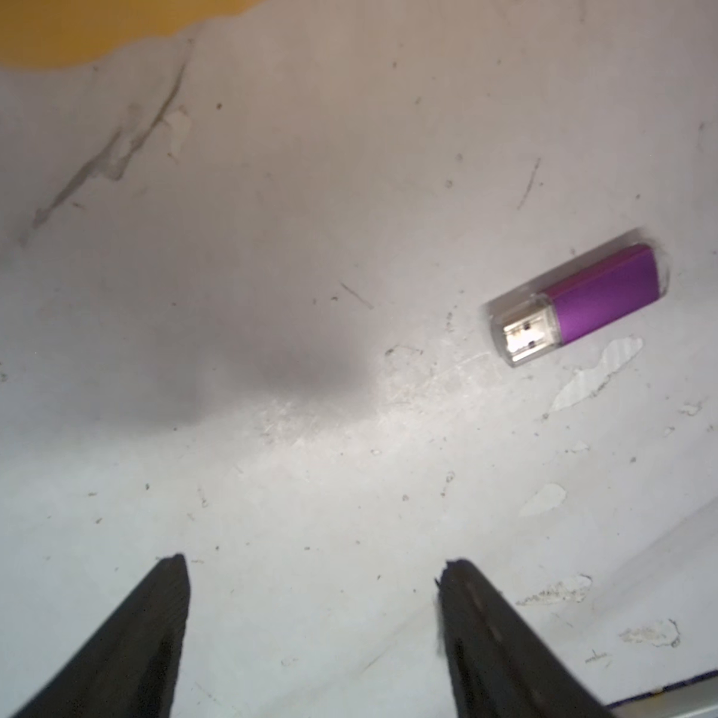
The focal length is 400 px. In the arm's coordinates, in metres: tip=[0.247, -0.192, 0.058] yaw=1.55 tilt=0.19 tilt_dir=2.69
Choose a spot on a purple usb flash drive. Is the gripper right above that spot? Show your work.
Purple usb flash drive: at (599, 288)
Spot straight below the gripper: (312, 474)
Offset right in the picture ≈ 0.082 m
Offset up in the picture ≈ 0.059 m
Picture right, in the arm's axes = (cos(yaw), sin(yaw)) = (cos(1.55), sin(1.55)) = (0.021, 1.000)
Picture up, in the arm's axes = (-sin(yaw), cos(yaw)) = (-1.000, 0.021)
Move = offset right × picture right + offset up × picture up = 0.082 × (0.021, 1.000) + 0.059 × (-1.000, 0.021) = (-0.057, 0.083) m
Target = tip + move = (0.247, -0.192) + (-0.057, 0.083) = (0.190, -0.109) m
Length of the move = √((-0.057)² + 0.083²) = 0.101 m
Lined up (within 0.02 m)? 0.101 ≥ 0.02, so no
